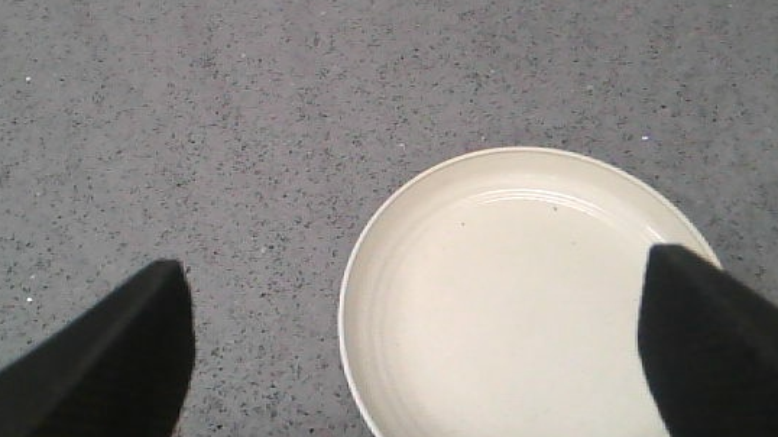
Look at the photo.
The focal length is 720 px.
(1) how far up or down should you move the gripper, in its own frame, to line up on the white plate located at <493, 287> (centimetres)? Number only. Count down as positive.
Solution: 15.2
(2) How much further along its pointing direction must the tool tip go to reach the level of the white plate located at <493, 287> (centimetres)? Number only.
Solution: 22.1
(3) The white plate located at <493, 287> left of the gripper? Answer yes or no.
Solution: No.
